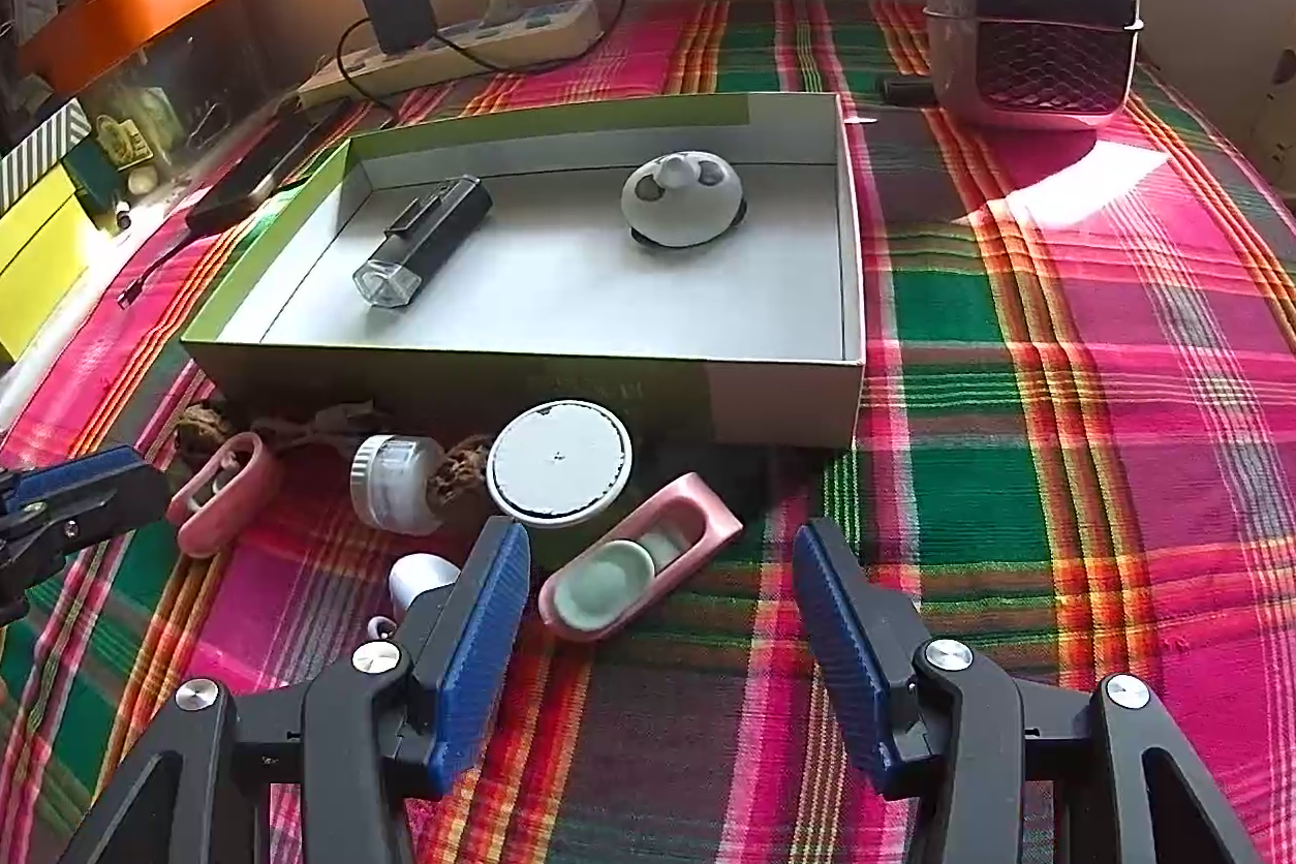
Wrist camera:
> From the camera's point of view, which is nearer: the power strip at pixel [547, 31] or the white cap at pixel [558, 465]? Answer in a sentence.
From the camera's viewpoint, the closer of the power strip at pixel [547, 31] and the white cap at pixel [558, 465] is the white cap.
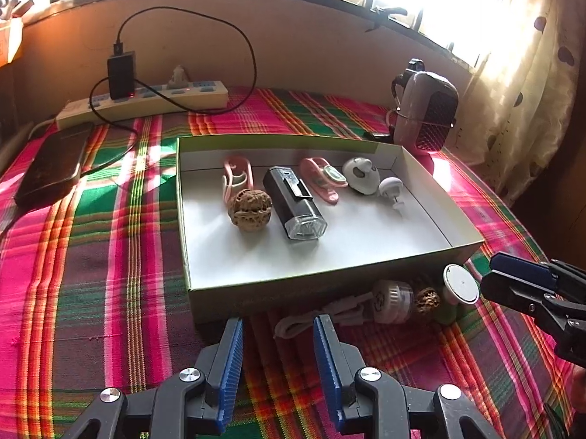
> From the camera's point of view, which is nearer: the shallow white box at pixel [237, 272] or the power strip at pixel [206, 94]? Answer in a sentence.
From the camera's viewpoint, the closer of the shallow white box at pixel [237, 272] and the power strip at pixel [206, 94] is the shallow white box.
